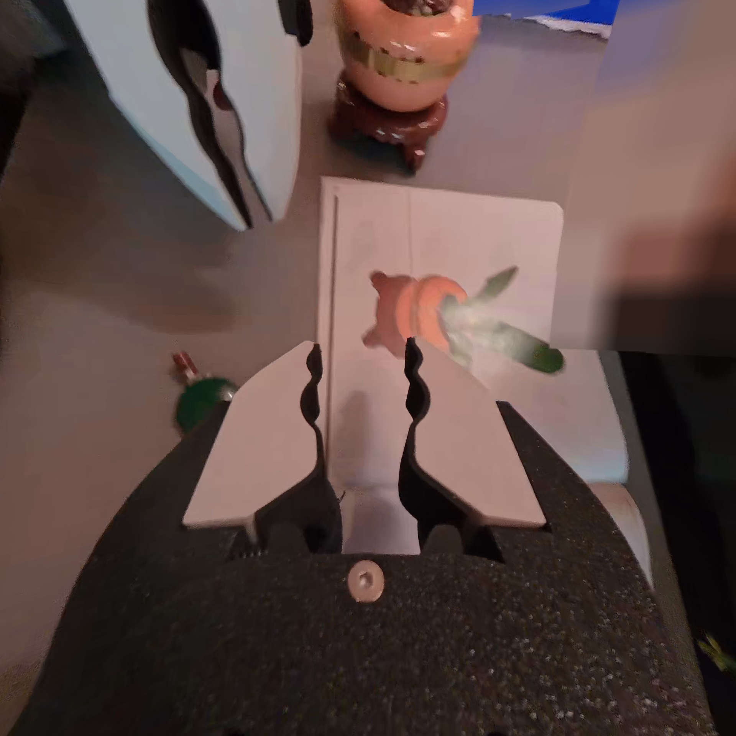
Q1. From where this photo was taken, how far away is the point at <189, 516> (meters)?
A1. 0.062 meters.

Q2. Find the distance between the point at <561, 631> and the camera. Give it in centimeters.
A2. 4.4 centimeters.

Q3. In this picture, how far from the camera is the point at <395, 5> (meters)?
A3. 0.162 meters.

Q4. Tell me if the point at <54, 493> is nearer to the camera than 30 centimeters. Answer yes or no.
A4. Yes.

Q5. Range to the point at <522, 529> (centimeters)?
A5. 6.1 centimeters.

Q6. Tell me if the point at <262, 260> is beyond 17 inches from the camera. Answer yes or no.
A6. No.

